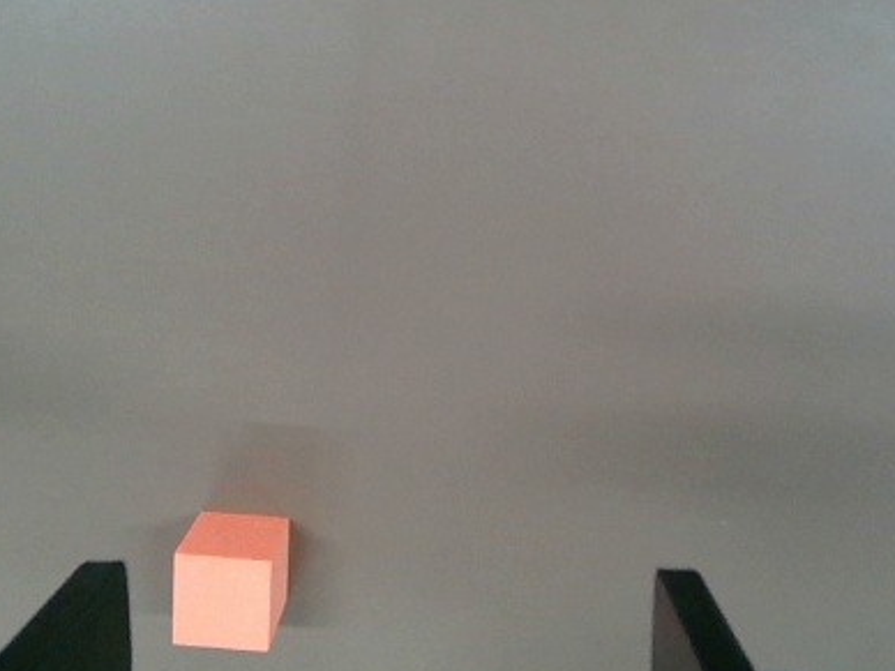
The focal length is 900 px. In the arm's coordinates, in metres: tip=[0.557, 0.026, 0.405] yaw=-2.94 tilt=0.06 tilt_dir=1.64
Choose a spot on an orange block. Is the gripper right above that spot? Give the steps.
Orange block: at (234, 554)
Where the gripper would land: (439, 243)
Error right in the image: about -0.130 m
Error up in the image: about -0.187 m
Image right, in the arm's axes = (cos(yaw), sin(yaw)) = (cos(-2.94), sin(-2.94)) = (-0.980, -0.200)
Image up, in the arm's axes = (-sin(yaw), cos(yaw)) = (0.200, -0.980)
Move = error right * image right + error up * image up = -0.130 * (-0.980, -0.200) + (-0.187) * (0.200, -0.980) = (0.090, 0.209) m
New position = tip + move = (0.557, 0.026) + (0.090, 0.209) = (0.647, 0.235) m
Distance to move = sqrt(0.090^2 + 0.209^2) = 0.228 m
Lined up (within 0.02 m)? 0.228 >= 0.02, so no
